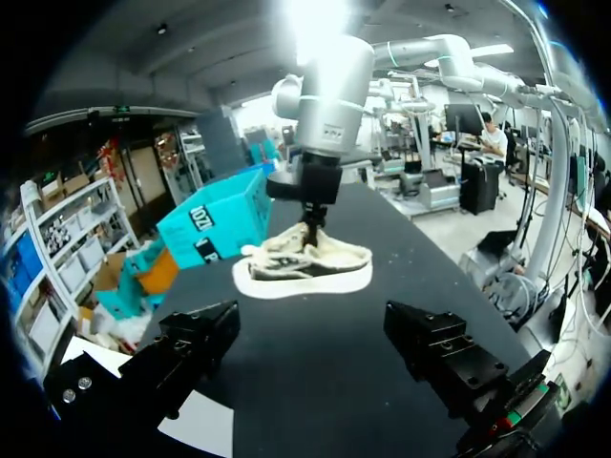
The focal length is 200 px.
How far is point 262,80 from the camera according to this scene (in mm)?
4013

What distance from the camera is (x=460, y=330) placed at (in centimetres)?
6.0

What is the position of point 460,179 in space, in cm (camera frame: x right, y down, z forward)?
(165.1, -60.8, 173.5)

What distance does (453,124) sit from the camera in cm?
159.3

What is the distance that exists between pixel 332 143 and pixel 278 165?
168.5 centimetres

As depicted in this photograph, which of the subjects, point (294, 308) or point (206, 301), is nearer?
point (294, 308)

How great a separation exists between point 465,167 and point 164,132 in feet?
14.87

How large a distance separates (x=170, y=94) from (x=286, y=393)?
433.0cm

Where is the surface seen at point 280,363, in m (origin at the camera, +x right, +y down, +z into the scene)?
(-0.044, 0.178, 0.238)

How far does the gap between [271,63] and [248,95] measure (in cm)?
114.4

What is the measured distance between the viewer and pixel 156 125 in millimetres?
2535

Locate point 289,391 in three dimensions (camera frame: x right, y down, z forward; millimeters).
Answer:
(-27, 197, 197)

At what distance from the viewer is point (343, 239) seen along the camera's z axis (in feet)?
1.57

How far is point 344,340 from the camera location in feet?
0.83

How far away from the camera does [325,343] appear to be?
0.26m

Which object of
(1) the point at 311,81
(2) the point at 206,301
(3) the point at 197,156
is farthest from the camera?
(3) the point at 197,156

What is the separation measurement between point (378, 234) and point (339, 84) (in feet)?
1.15

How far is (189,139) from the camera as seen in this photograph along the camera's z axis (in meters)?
2.96

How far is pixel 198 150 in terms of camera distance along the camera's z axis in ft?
10.67

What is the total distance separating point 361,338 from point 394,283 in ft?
0.39

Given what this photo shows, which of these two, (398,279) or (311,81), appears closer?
(311,81)

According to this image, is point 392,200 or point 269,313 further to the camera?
point 392,200

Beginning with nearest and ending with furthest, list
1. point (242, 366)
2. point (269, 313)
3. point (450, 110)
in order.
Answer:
point (242, 366)
point (269, 313)
point (450, 110)
